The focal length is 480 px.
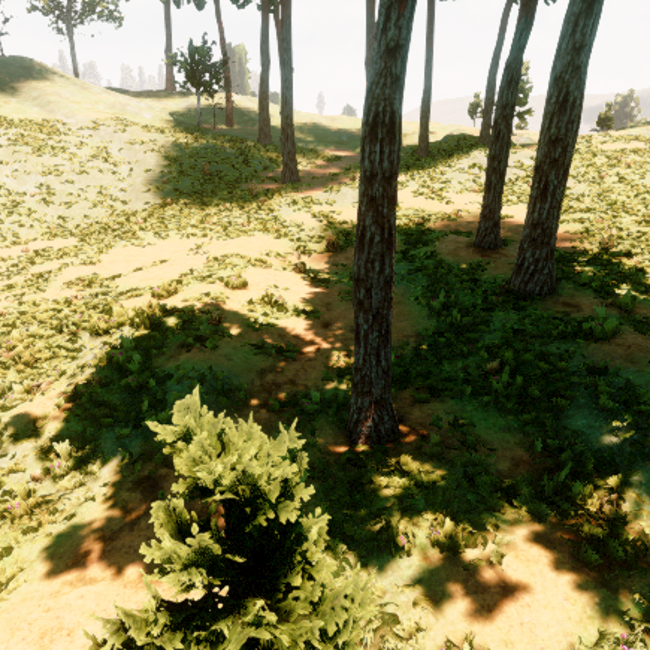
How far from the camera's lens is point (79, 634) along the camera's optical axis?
16.6ft

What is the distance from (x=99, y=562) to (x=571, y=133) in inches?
464

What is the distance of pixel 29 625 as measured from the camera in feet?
17.2

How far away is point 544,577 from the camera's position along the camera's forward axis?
499 centimetres

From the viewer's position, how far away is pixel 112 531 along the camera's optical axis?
21.1 ft

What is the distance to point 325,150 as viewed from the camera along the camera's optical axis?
39810 mm

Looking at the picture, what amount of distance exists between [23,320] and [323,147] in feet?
107

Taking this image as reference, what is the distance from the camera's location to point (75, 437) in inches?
333

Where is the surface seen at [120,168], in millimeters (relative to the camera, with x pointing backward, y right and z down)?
(-30064, -12272, -9331)

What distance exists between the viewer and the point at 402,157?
32.3 m

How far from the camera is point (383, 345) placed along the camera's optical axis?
721cm

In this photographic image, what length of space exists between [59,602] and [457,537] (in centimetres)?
470

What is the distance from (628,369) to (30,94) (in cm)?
4422

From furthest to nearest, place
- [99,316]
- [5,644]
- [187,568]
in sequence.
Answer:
[99,316]
[5,644]
[187,568]

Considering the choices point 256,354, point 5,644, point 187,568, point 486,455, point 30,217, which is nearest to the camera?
point 187,568

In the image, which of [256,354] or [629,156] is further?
[629,156]

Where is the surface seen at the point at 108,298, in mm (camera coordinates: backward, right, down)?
(-13158, -5787, -670)

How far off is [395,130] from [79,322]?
10084mm

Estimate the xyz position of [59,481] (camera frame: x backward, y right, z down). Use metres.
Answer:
(-7.56, -4.18, 2.50)

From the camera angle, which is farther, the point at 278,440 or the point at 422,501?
the point at 422,501

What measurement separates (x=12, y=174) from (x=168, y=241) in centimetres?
1338

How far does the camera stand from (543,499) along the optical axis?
6016 millimetres

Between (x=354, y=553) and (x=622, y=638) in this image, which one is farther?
(x=354, y=553)
